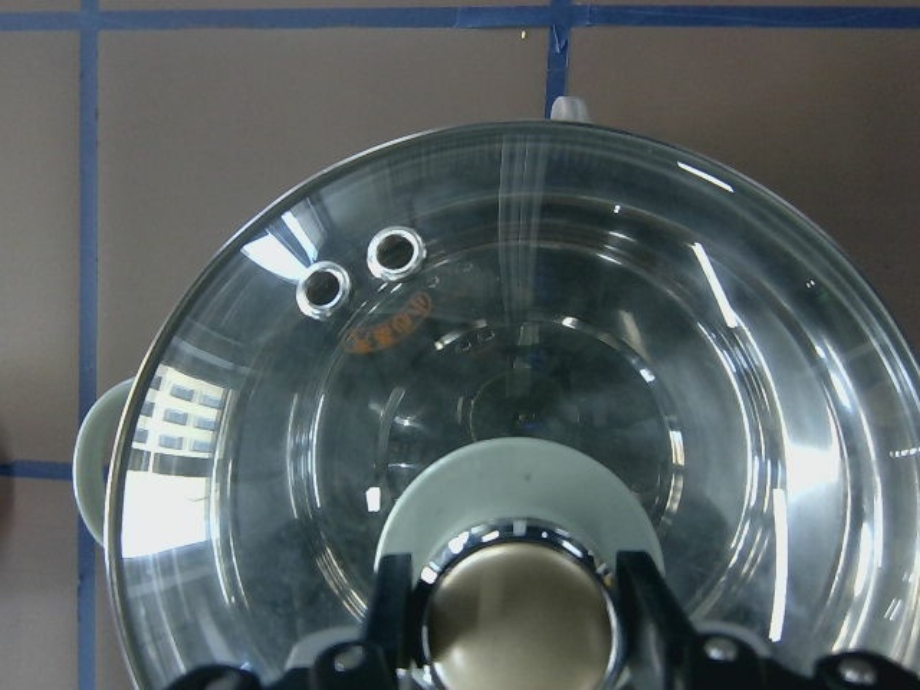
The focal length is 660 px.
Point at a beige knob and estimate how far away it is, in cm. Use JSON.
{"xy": [519, 614], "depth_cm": 13.2}
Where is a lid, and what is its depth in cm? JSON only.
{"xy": [585, 288], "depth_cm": 22.2}
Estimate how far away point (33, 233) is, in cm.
35.1
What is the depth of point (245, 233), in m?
0.19
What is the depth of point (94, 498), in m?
0.23
